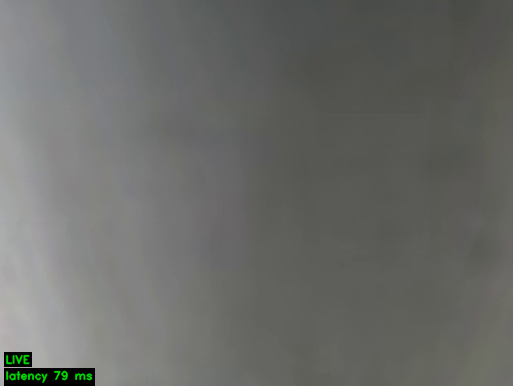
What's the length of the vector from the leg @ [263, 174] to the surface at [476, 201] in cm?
1.3cm
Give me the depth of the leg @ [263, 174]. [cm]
4.5cm
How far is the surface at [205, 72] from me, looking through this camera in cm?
4.2cm
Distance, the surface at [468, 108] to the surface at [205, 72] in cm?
1.5cm
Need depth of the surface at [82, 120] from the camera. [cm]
4.4cm
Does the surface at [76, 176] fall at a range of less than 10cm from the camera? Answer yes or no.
yes
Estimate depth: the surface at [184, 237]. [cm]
4.7cm
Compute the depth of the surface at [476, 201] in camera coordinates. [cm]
4.6cm
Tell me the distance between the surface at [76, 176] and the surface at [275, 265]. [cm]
1.3cm
